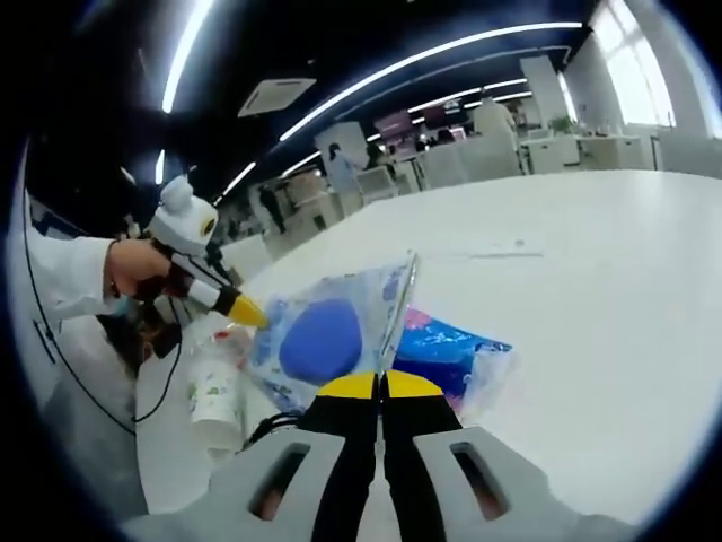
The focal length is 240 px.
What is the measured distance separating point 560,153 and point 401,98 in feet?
11.859

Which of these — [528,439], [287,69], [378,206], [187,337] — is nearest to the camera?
[528,439]

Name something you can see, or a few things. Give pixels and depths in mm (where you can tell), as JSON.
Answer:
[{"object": "plastic package", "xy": [327, 333], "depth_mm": 186}, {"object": "black cable", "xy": [263, 428]}, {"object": "printed paper cup", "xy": [212, 391], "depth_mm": 168}, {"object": "blue plastic bag", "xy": [451, 353], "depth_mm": 176}]

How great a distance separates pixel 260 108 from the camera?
2.638m

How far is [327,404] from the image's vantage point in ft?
0.250

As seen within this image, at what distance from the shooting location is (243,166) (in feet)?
14.326

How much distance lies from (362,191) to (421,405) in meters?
3.076

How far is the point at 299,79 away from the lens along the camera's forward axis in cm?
234.7

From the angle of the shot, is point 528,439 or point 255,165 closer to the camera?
point 528,439

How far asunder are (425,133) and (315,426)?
3548mm

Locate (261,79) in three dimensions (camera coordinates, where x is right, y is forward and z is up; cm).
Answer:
(-133.1, 196.0, 219.6)

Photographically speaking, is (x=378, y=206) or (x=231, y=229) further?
(x=231, y=229)

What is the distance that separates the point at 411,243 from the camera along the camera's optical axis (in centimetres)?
48.2

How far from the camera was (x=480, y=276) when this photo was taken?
288 mm

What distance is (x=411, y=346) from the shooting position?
212 mm

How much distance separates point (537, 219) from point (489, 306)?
0.858 ft

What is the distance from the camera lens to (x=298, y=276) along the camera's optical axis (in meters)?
0.551

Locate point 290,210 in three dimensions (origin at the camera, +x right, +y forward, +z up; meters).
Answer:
(-1.877, 5.104, 1.225)
